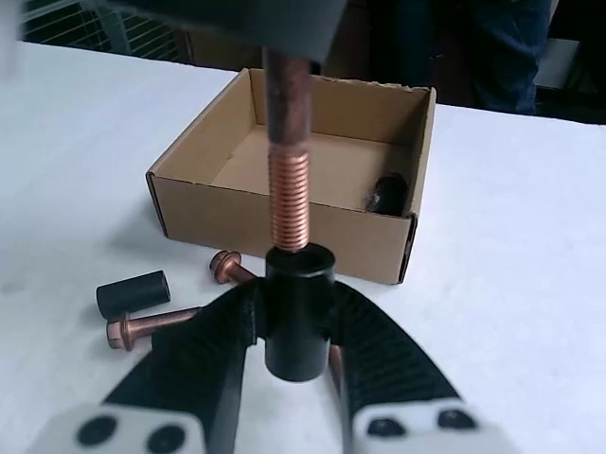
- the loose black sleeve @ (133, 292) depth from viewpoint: 22.7 cm.
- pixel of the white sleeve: No white sleeve in view.
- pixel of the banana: No banana in view.
